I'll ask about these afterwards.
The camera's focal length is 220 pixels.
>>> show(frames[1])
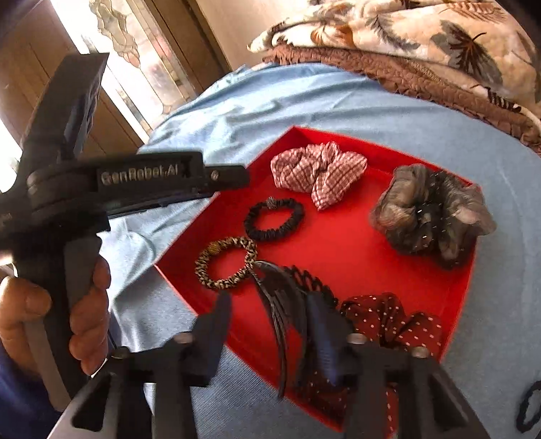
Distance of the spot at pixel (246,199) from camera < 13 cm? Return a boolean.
False
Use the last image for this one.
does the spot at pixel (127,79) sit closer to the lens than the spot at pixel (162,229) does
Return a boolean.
False
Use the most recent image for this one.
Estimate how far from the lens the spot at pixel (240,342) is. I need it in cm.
15 cm
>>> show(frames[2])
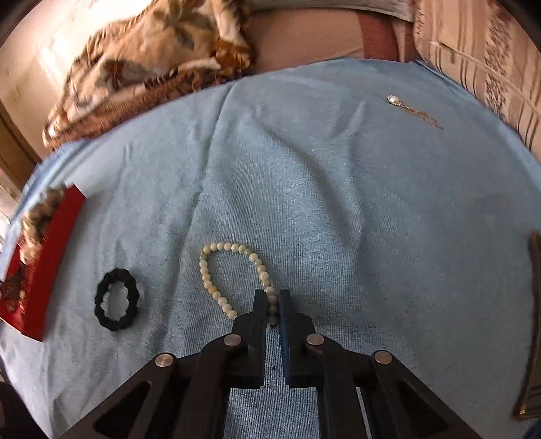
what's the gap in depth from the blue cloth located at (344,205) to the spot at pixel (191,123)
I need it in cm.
14 cm
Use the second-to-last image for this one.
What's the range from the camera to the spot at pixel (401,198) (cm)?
15 cm
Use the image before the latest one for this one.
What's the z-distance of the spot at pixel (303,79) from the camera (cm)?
44 cm
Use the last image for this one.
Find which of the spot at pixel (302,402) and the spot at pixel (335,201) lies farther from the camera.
The spot at pixel (335,201)
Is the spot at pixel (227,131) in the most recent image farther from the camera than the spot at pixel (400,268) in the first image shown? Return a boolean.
True
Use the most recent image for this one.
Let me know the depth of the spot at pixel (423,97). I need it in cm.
24 cm
